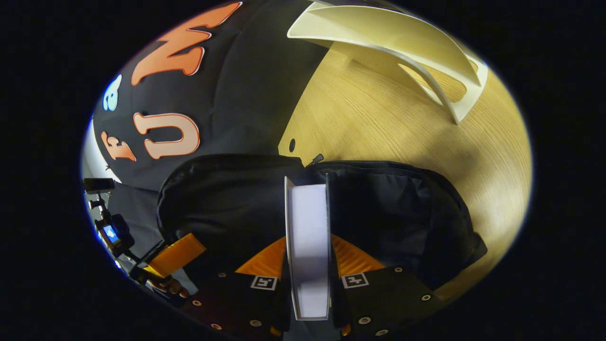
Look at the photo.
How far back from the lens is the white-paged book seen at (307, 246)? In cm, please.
10.4 cm

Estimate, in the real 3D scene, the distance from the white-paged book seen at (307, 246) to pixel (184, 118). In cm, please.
59.7 cm

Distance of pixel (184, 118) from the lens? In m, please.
0.389 m

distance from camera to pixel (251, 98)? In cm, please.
44.6 cm

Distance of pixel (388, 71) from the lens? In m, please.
0.177 m

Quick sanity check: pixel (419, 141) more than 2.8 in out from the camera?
Yes

